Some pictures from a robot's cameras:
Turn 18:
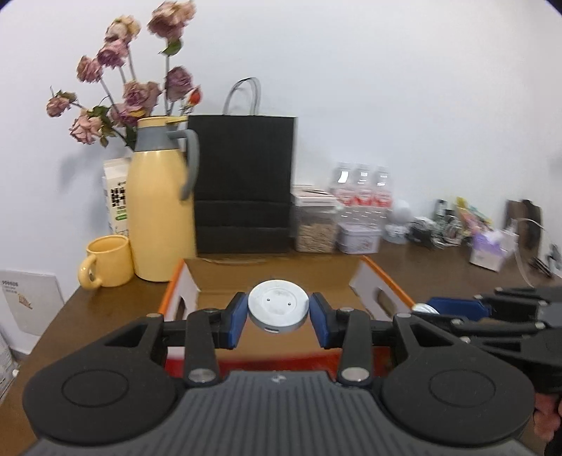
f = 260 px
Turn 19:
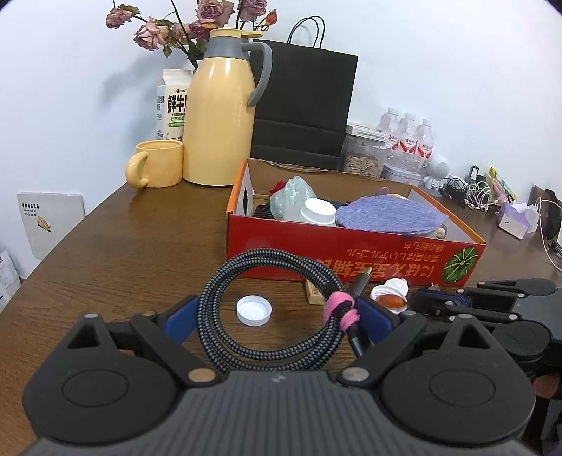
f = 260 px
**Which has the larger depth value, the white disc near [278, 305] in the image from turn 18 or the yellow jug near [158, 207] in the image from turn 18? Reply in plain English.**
The yellow jug sits farther back.

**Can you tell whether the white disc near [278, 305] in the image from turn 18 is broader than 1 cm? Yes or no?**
Yes.

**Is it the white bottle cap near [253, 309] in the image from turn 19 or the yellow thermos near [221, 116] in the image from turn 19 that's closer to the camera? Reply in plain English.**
The white bottle cap is nearer the lens.

